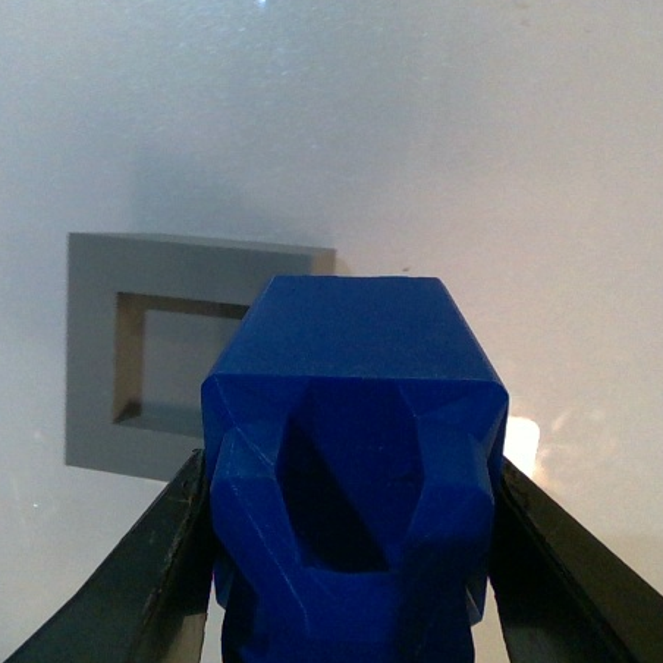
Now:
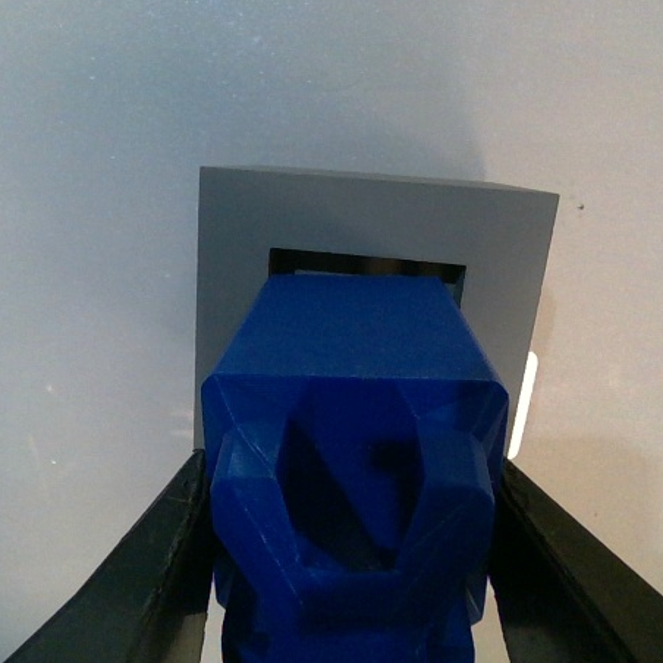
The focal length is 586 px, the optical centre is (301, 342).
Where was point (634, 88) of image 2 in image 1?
[444, 178]
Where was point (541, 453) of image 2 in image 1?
hidden
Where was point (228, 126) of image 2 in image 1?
[134, 202]
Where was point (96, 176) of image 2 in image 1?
[32, 238]
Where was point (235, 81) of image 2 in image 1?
[140, 167]
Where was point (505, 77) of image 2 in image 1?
[344, 167]
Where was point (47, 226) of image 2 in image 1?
out of view
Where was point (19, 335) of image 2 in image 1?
out of view
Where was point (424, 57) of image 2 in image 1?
[283, 152]
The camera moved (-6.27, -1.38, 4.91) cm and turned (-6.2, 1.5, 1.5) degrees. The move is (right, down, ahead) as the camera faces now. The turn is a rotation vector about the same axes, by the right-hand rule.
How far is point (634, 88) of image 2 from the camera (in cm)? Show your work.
Same point in image 1: (444, 178)
Lens distortion: small
With the camera's turn undone = (444, 178) rotated by (6.2, -1.5, -1.5) degrees = (428, 105)
Disparity in x = 428 - 634 = -206 px
Pixels from centre = 428 - 301 = 127 px
Depth = (focal length * move right - pixels from centre * move ahead) / disparity = (586 * (-6.27) - 127 * 4.91) / (-206) = (-3674.22 - 623.57) / (-206) = -4297.79 / (-206) = 20.9 cm
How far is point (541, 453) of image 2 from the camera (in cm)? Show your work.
Same point in image 1: hidden, so can't triangulate
Depth: about 24.4 cm
